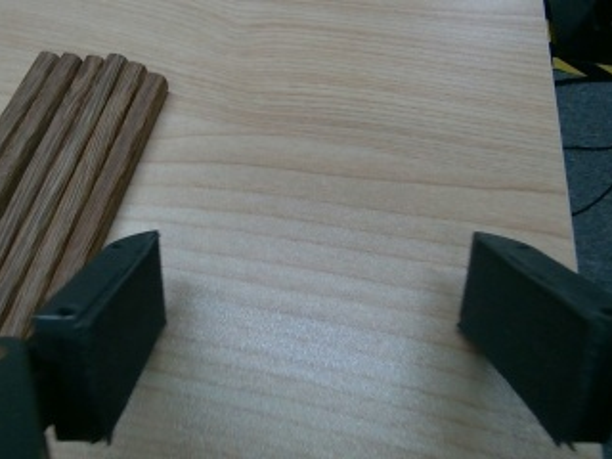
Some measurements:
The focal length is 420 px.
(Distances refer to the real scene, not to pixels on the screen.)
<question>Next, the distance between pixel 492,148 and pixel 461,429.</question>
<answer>about 8.3 cm</answer>
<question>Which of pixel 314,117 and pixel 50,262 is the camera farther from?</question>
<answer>pixel 314,117</answer>
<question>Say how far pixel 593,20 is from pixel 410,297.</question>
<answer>about 128.5 cm</answer>
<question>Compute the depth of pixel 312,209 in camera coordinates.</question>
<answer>about 11.9 cm</answer>
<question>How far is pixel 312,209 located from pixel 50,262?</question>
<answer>about 7.0 cm</answer>
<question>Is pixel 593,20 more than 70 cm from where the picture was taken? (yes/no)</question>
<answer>yes</answer>
